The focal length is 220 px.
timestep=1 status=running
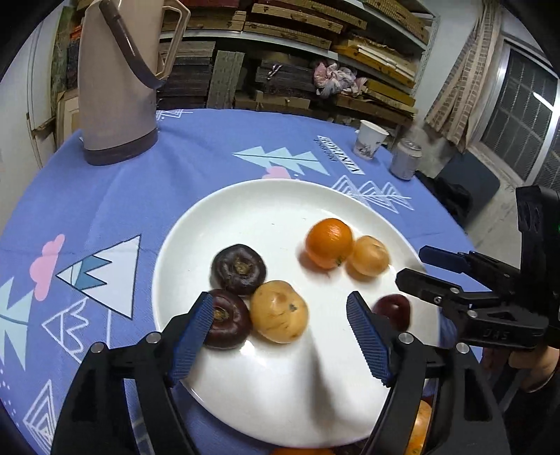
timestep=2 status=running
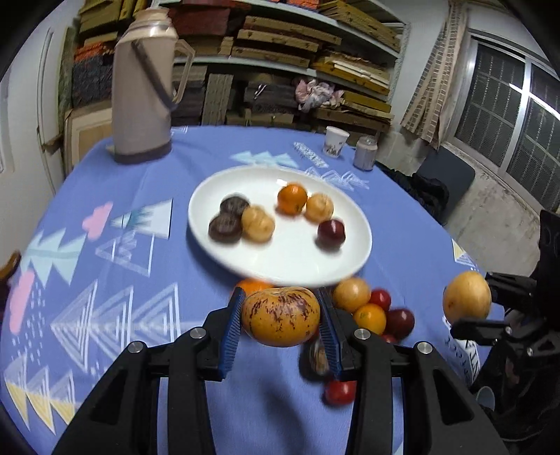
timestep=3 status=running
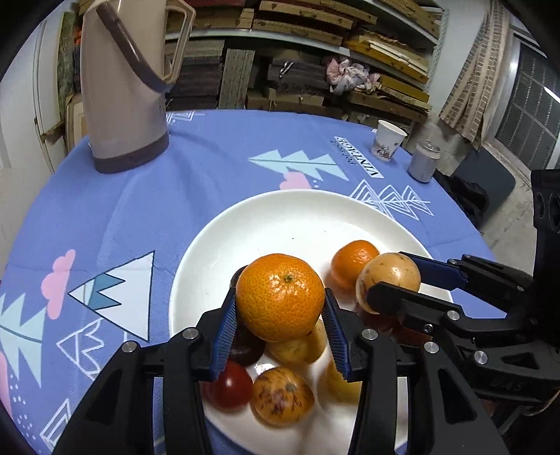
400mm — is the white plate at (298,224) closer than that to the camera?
Yes
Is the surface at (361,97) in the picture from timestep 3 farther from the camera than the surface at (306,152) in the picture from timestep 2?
Yes
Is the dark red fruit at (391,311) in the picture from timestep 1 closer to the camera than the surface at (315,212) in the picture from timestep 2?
Yes
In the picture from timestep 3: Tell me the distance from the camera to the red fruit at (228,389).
About 92mm
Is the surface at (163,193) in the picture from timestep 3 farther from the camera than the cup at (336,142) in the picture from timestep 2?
No
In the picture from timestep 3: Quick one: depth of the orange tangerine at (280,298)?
About 94mm
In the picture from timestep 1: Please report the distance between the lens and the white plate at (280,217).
About 238mm
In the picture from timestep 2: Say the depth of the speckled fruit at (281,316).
About 95mm
